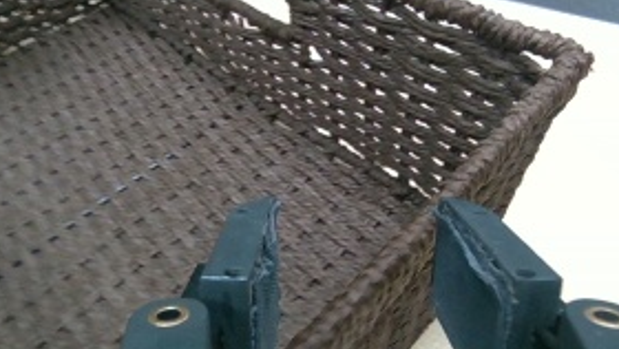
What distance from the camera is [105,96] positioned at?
345 mm

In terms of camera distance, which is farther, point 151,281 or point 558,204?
point 558,204

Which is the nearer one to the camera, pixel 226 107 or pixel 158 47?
pixel 226 107

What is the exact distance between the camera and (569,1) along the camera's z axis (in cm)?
154.8

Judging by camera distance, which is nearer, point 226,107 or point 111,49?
point 226,107

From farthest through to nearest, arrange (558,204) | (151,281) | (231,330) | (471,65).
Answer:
1. (558,204)
2. (151,281)
3. (471,65)
4. (231,330)

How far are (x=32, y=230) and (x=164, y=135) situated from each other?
0.317 ft

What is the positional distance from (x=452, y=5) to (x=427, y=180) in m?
0.091

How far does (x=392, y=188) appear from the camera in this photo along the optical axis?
0.280 m

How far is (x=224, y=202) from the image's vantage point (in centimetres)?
28.0

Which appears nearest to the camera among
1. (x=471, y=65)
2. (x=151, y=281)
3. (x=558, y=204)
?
(x=471, y=65)

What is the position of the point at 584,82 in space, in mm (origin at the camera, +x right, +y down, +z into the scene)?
(201, -67, 352)

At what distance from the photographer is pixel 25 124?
327mm

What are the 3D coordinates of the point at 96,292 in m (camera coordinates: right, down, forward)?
(-0.110, 0.061, 0.244)

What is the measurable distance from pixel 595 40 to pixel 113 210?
1.247 ft

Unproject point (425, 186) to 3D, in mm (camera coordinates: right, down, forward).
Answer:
(64, 7, 265)

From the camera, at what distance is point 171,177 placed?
11.57 inches

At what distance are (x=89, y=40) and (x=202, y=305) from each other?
37.5 cm

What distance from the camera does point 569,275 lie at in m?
0.248

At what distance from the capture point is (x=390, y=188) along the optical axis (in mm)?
281

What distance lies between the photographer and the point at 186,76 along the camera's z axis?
0.356 metres

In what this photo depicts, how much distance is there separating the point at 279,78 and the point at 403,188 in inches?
4.19

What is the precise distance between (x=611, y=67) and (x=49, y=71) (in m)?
0.420
